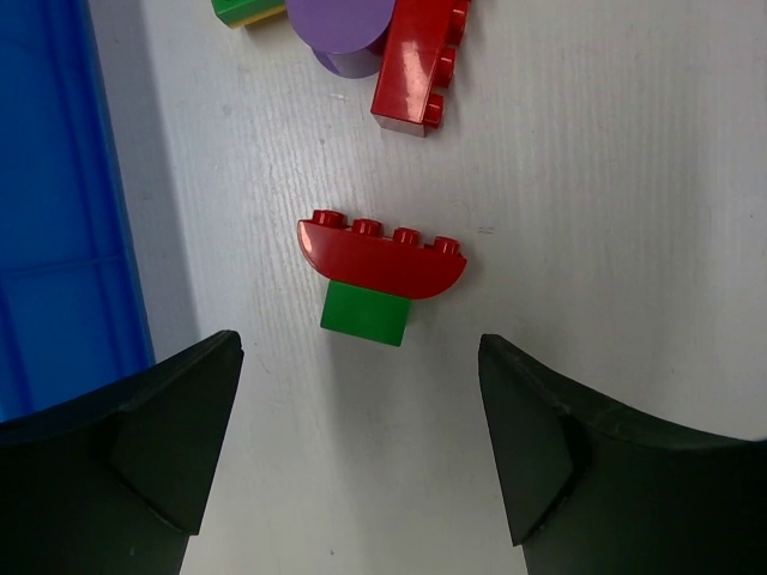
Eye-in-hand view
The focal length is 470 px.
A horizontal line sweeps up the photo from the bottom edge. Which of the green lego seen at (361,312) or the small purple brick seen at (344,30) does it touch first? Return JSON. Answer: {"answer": "the green lego"}
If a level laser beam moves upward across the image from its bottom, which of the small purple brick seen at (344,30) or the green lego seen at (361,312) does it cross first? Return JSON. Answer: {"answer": "the green lego"}
